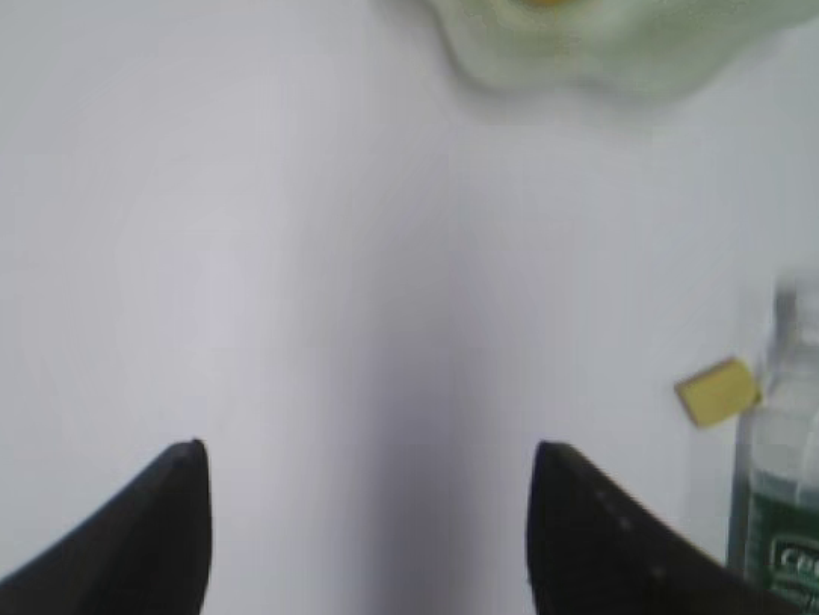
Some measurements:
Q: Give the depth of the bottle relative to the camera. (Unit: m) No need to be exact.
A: Approximately 0.31 metres.
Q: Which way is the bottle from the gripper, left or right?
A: Easy: right.
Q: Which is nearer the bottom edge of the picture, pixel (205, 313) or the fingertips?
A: The fingertips are closer to the bottom edge than pixel (205, 313).
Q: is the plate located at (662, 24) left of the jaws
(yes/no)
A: No
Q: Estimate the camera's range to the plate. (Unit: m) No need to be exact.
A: Close to 0.34 metres.
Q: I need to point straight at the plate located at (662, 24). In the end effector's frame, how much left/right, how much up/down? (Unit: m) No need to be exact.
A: It's 0.14 metres to the right and 0.07 metres up in the gripper's frame.
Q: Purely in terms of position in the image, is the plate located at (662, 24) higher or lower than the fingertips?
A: In the image, the plate located at (662, 24) appears higher than the fingertips.
